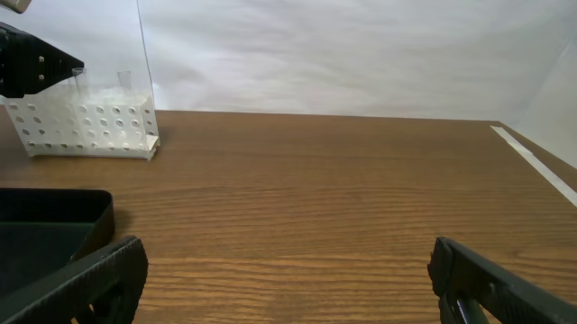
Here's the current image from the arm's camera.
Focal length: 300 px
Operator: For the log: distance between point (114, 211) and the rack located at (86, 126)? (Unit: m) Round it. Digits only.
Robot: 0.16
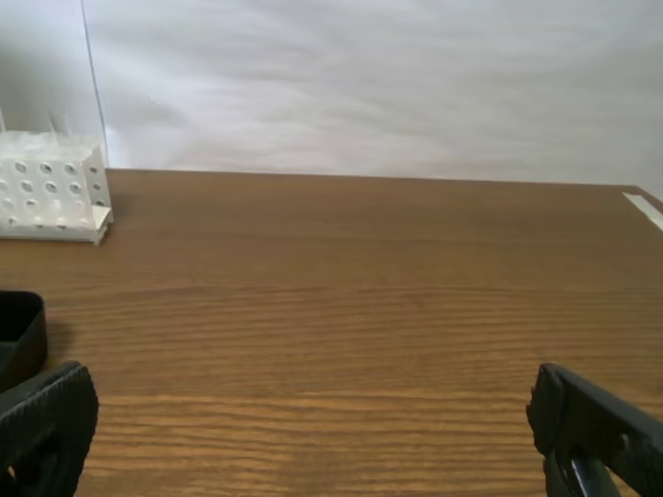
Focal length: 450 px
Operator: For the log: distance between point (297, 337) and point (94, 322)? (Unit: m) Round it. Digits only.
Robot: 0.16
